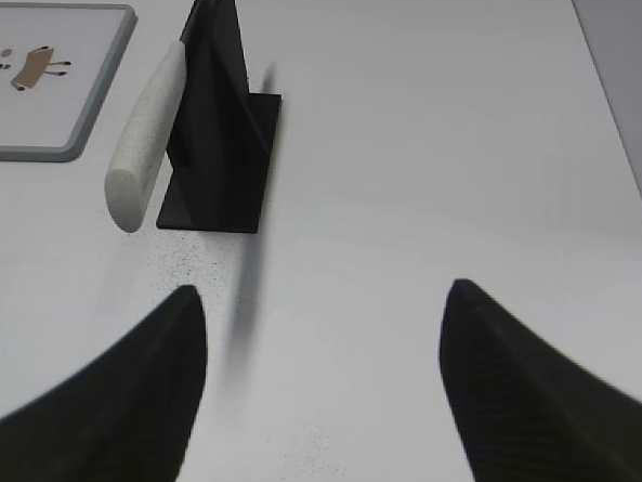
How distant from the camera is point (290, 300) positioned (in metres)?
0.38

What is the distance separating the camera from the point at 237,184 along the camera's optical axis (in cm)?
43.1

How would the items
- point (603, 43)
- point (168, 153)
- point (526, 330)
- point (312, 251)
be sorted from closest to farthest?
point (526, 330) → point (168, 153) → point (312, 251) → point (603, 43)

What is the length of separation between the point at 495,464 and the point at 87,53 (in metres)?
0.55

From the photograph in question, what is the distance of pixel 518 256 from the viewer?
393mm

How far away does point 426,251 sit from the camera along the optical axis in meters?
0.40

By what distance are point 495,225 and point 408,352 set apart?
12.7cm

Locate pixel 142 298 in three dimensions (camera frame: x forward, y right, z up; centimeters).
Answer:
(38.2, -12.6, -4.0)

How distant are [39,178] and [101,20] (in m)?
0.21

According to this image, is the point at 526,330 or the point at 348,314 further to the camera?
the point at 348,314

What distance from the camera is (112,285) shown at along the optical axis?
1.275ft

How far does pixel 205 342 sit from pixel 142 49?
0.50 metres

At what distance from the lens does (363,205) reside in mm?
423

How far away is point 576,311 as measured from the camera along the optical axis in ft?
1.21

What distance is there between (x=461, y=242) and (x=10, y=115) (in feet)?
1.34

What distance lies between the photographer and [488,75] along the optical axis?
504 mm

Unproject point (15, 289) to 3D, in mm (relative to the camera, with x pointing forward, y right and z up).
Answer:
(389, -218, -34)

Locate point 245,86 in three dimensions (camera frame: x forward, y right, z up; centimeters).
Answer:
(47.0, -6.8, 13.8)

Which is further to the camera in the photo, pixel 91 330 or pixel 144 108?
pixel 91 330

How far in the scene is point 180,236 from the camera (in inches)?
16.16

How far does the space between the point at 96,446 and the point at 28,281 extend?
371mm

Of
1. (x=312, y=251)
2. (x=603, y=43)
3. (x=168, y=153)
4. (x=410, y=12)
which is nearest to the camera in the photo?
(x=168, y=153)
